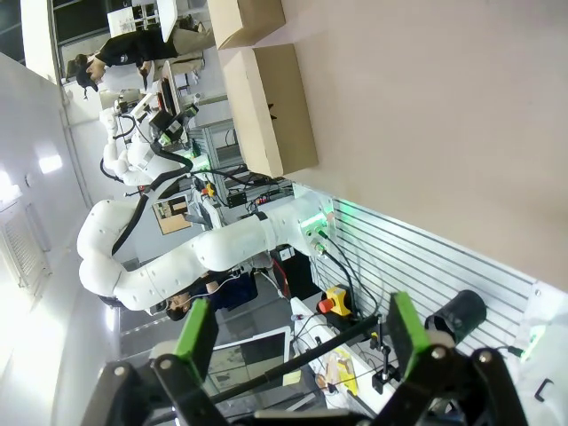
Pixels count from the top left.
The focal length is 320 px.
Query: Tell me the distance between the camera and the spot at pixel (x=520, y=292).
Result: 404 millimetres
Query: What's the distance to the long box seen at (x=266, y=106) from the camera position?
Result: 541 millimetres
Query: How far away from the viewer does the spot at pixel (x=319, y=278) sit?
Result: 1127 millimetres
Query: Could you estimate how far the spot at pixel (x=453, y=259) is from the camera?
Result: 540 millimetres
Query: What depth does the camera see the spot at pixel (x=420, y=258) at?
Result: 628 millimetres
